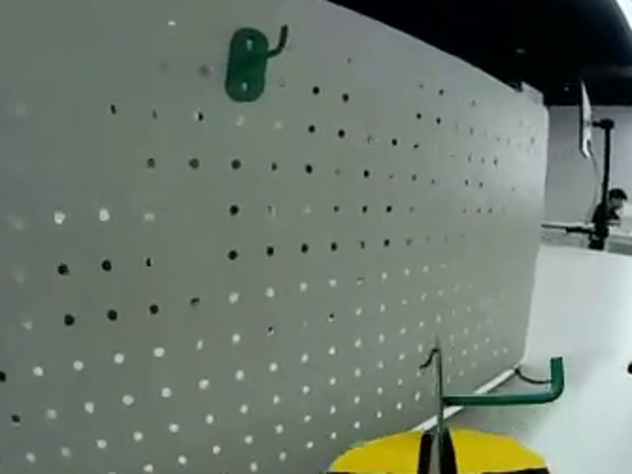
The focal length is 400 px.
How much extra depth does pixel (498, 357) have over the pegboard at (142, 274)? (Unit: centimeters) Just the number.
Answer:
24.8
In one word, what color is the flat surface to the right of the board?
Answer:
White
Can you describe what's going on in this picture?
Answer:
A large pale board full of small holes stands upright beside a white surface, with a green hook attached near its top. Another green hook is near the gripper at the bottom, where something yellow is also visible. In the background on the right there is a dark stand and what looks like a person's head.
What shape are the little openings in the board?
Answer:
They are small and round.
